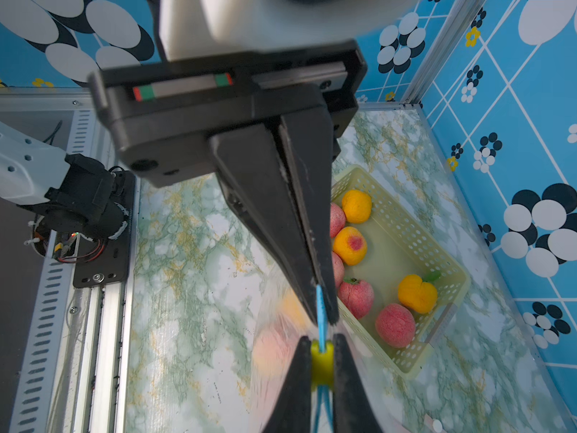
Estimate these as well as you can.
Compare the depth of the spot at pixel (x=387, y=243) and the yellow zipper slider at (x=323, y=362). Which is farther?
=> The spot at pixel (x=387, y=243).
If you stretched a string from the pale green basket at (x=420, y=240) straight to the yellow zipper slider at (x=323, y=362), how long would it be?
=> 0.426 m.
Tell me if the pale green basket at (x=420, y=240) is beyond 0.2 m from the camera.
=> Yes.
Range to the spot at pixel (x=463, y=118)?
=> 0.561 m.
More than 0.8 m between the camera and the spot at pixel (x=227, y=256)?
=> No.
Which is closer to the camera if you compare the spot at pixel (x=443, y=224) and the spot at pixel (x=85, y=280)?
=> The spot at pixel (x=85, y=280).
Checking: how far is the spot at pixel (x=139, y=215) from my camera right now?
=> 0.469 m.
